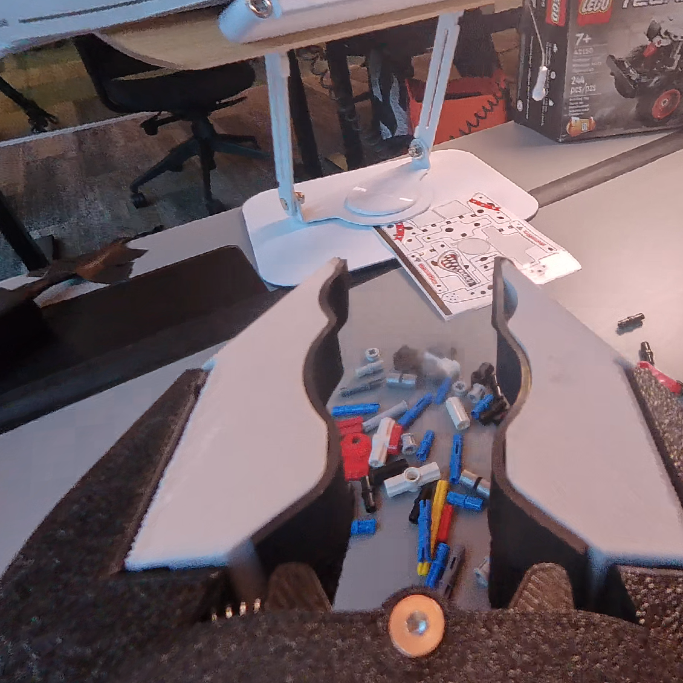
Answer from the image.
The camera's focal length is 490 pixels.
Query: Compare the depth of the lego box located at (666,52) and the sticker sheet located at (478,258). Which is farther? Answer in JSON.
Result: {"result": "lego box"}
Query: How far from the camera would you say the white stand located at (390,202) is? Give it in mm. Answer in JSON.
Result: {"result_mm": 398}
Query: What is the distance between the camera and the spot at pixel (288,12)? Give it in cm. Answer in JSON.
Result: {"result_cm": 24.3}
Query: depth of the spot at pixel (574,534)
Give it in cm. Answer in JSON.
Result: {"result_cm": 6.2}
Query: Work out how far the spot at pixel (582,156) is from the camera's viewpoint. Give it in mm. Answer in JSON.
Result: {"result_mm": 426}
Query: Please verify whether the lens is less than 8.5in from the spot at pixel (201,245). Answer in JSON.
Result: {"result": false}
